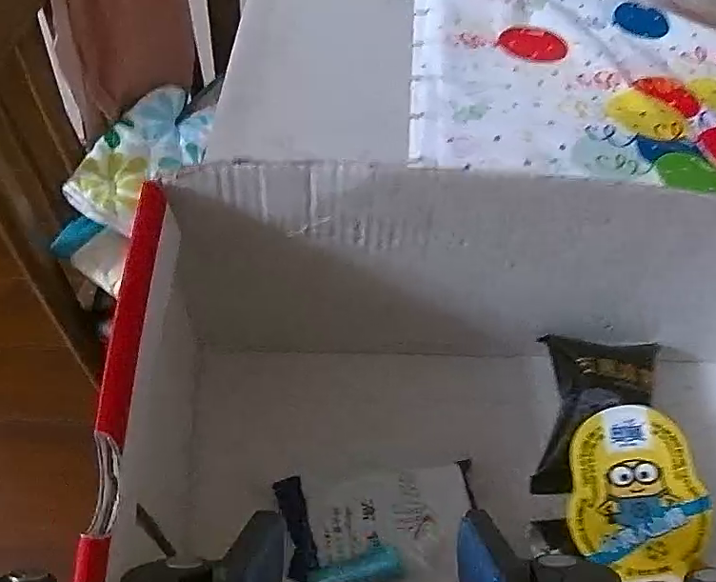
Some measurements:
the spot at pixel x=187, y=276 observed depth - 26.9 centimetres
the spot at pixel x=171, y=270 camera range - 23.6 centimetres
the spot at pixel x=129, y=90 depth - 68.5 centimetres
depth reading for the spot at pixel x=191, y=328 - 29.5 centimetres
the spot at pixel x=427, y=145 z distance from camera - 39.7 centimetres
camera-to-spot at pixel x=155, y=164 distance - 66.2 centimetres
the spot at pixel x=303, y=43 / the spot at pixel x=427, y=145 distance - 12.5 centimetres
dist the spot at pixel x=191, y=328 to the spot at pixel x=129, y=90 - 47.8 centimetres
